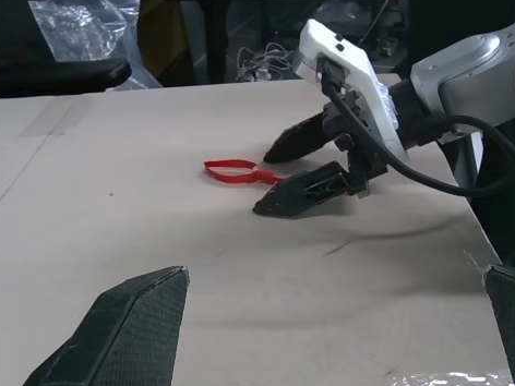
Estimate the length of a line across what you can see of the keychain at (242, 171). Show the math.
Actual size ≈ 6.0 cm
Edge pixels: (205, 171), (271, 171)
Size in the image = 271 - 205 = 66 px
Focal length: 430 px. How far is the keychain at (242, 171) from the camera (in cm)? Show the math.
Distance = focal length · actual size / size in the image = 430 · 6.0 / 66 = 39.1 cm
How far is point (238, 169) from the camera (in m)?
0.388
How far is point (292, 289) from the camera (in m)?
0.273
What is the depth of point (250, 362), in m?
0.235
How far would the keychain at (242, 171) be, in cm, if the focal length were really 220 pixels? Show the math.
Distance = focal length · actual size / size in the image = 220 · 6.0 / 66 = 20.0 cm
